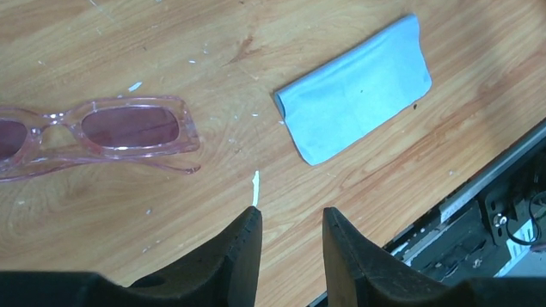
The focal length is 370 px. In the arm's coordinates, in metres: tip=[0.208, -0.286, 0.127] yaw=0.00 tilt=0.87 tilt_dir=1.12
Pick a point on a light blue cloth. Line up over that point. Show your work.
Light blue cloth: pixel (357, 91)
Spot straight below the gripper: (214, 174)
Error right in the image: about 0.113 m
Error up in the image: about 0.062 m
Image right, in the arm's axes = (cos(yaw), sin(yaw)) = (cos(0.00), sin(0.00)) = (1.000, 0.000)
Image up, in the arm's axes = (-sin(yaw), cos(yaw)) = (0.000, 1.000)
Move = error right * image right + error up * image up = 0.113 * (1.000, 0.000) + 0.062 * (0.000, 1.000) = (0.113, 0.062) m
New position = tip + move = (0.208, -0.286) + (0.113, 0.062) = (0.321, -0.224) m
Distance to move = sqrt(0.113^2 + 0.062^2) = 0.129 m
Lined up before moving (within 0.02 m)? 0.129 >= 0.02, so no
